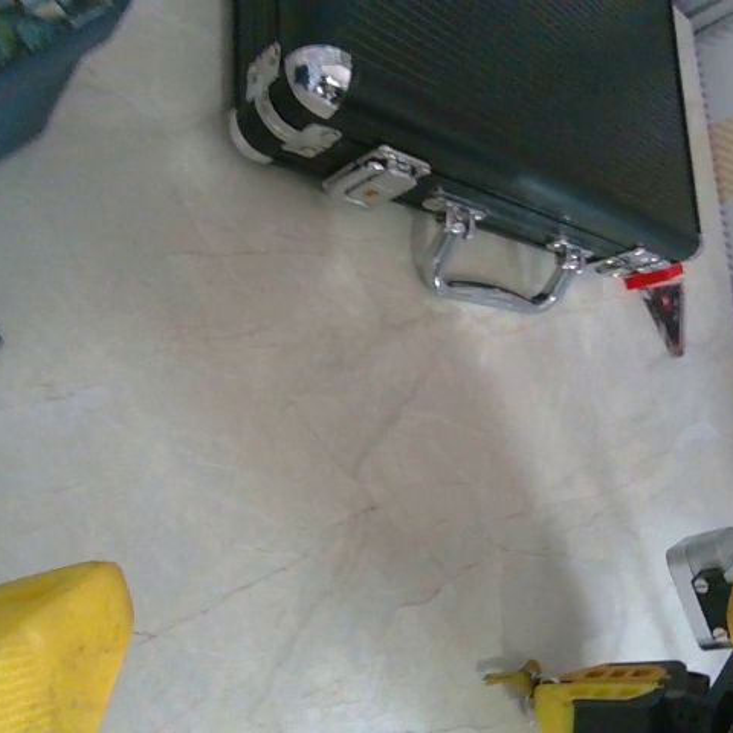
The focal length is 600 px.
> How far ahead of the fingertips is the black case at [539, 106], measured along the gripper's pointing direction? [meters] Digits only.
0.224
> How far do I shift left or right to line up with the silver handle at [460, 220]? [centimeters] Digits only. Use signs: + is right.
1.7
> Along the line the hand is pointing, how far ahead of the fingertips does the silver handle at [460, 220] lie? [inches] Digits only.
8.1
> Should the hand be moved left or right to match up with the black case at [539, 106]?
right
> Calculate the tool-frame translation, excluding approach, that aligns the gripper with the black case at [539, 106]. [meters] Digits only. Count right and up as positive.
(0.052, 0.061)
